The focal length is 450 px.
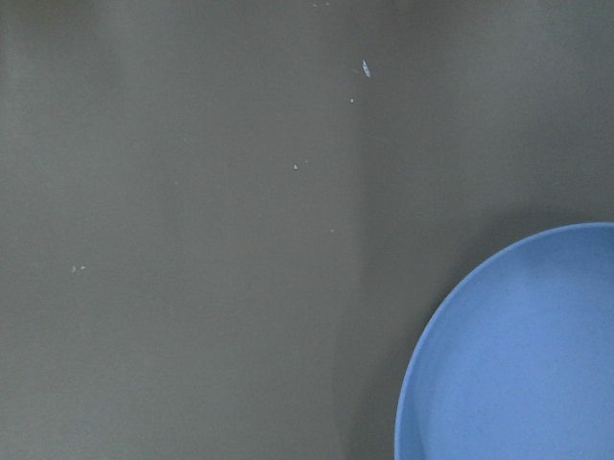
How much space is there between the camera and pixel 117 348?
25.3 cm

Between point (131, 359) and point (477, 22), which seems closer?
point (131, 359)

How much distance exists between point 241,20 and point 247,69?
31 mm

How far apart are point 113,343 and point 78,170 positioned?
0.103 meters

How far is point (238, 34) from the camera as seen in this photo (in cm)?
26.9

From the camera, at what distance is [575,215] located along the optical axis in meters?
0.268

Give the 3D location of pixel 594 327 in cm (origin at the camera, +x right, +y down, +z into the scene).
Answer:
(16.8, 5.6, 26.0)

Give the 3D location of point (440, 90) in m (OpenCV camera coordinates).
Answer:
(0.081, -0.086, 0.271)

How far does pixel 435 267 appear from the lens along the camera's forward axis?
26.3 centimetres

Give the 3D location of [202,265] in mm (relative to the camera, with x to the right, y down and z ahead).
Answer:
(-61, 19, 258)

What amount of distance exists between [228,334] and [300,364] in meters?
0.045

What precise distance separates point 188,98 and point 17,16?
115 mm

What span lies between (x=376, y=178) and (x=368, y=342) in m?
0.096

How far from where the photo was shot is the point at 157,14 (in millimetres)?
269

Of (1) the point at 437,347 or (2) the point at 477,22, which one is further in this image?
(2) the point at 477,22

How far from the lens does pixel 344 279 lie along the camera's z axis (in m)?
0.261

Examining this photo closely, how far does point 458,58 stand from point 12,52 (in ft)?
0.878

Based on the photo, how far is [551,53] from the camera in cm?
27.5

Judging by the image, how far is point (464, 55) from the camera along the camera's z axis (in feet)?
0.897

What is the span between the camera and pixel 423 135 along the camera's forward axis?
26.9 centimetres
